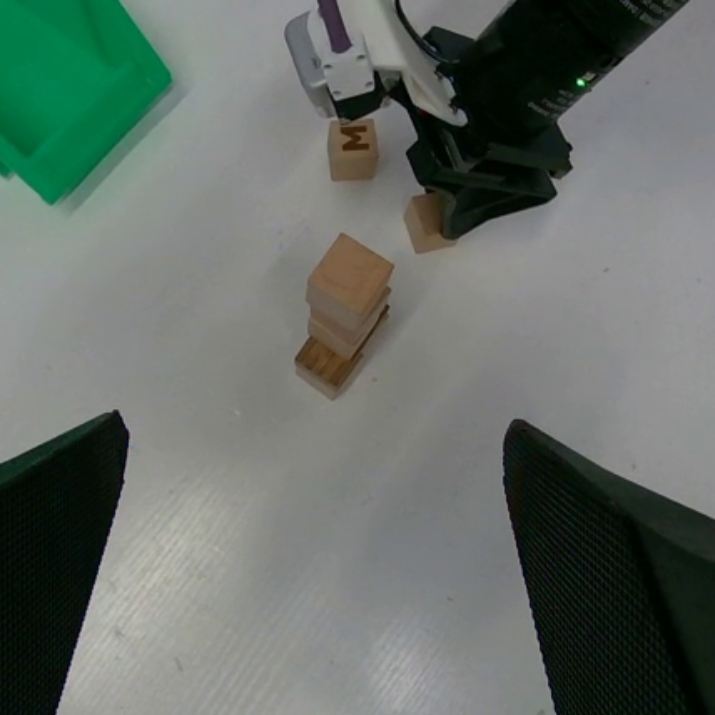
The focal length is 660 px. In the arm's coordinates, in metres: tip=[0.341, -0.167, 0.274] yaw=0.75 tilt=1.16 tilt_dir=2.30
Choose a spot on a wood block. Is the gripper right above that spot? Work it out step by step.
Wood block: at (351, 142)
Where the gripper would land: (302, 497)
Error right in the image ≈ 0.025 m
Error up in the image ≈ 0.228 m
Image right, in the arm's axes = (cos(yaw), sin(yaw)) = (cos(0.75), sin(0.75)) = (0.732, 0.682)
Image up, in the arm's axes = (-sin(yaw), cos(yaw)) = (-0.682, 0.732)
Move = error right × image right + error up × image up = 0.025 × (0.732, 0.682) + 0.228 × (-0.682, 0.732) = (-0.137, 0.184) m
Goal = tip + move = (0.341, -0.167) + (-0.137, 0.184) = (0.204, 0.017) m
Distance to move = √((-0.137)² + 0.184²) = 0.229 m
Lined up (within 0.02 m)? 0.229 ≥ 0.02, so no
